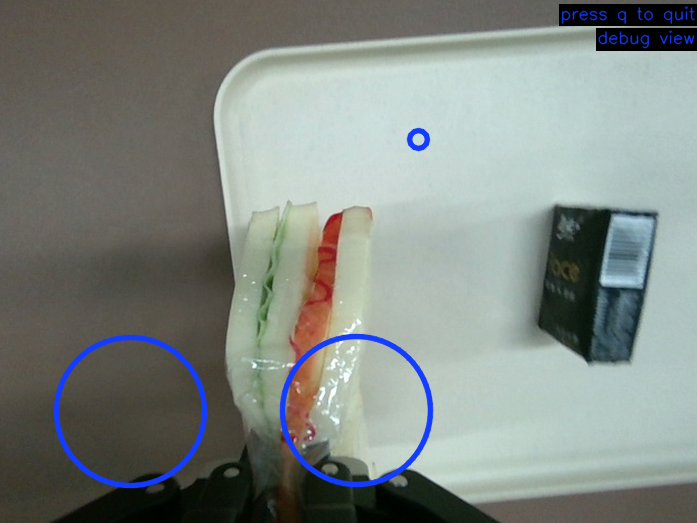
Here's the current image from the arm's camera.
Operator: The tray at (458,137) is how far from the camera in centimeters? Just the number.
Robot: 24.2
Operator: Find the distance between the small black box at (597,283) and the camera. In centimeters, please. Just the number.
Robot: 19.8
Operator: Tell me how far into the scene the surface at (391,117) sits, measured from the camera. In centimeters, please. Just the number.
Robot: 24.0
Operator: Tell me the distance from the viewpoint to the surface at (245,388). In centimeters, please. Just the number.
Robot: 12.0
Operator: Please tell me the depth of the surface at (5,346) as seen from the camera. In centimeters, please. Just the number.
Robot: 25.5
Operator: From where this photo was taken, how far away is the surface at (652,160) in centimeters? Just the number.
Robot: 24.8
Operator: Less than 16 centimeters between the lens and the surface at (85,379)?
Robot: no
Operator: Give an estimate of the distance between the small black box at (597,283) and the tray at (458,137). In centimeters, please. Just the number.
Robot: 10.5
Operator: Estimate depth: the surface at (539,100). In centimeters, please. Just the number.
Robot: 24.1
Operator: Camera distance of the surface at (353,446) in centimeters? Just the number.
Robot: 12.7
